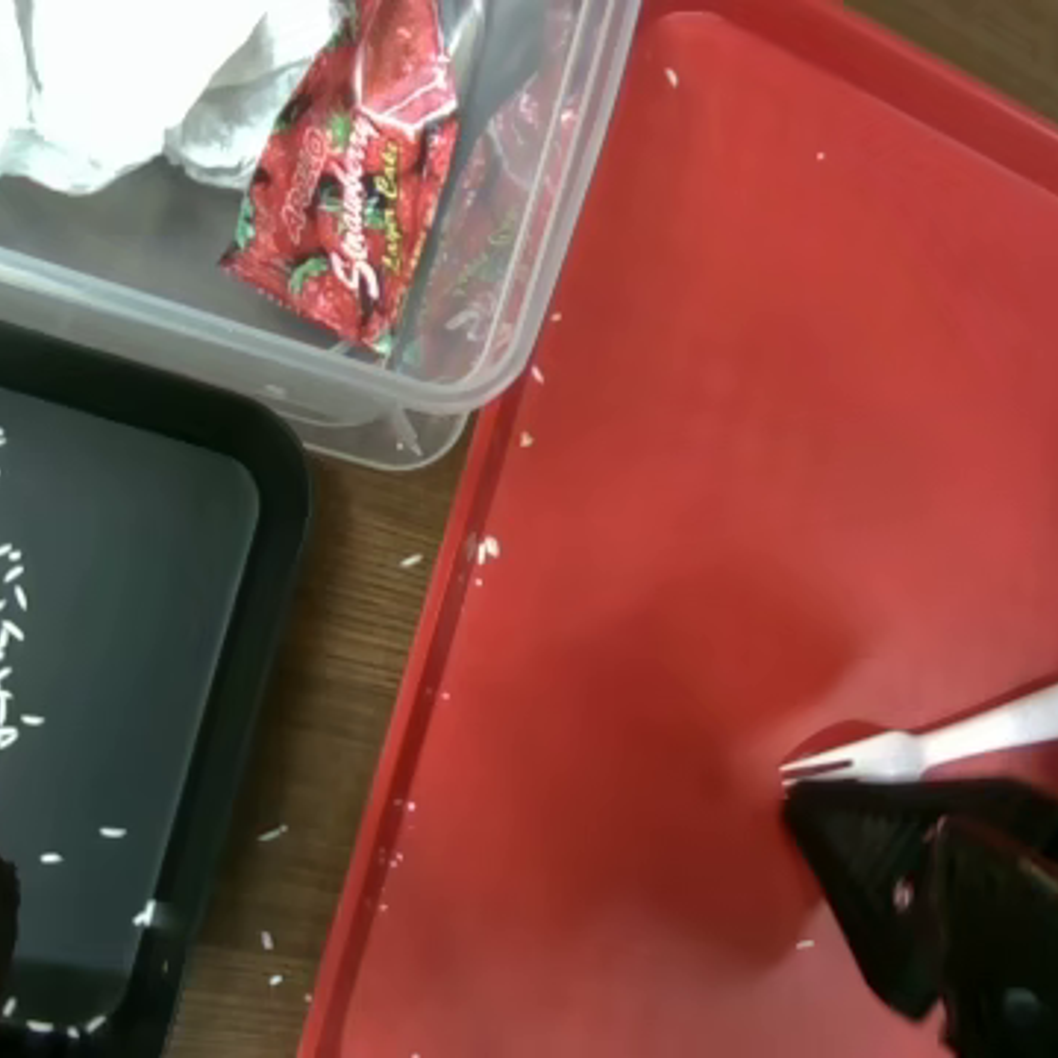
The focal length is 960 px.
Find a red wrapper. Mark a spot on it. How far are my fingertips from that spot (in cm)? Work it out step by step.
Where the fingertips would meet: pixel (462, 871), depth ≈ 9.5 cm
Red wrapper: pixel (354, 163), depth ≈ 27.2 cm
Ahead = object depth - fingertip depth = 27.2 - 9.5 = 17.7 cm
Right of the fingertips ≈ -3.3 cm
Down from the fingertips ≈ -13.9 cm
Total distance = sqrt(ahead^2 + right^2 + down^2) = sqrt(17.7^2 + (-3.3)^2 + (-13.9)^2) = 22.7 cm
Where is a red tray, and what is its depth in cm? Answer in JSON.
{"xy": [841, 486], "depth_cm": 33.6}
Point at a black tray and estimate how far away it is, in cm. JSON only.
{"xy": [151, 495], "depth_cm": 26.7}
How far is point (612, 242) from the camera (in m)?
0.31
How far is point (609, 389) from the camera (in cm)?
31.0
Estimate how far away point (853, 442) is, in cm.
33.8
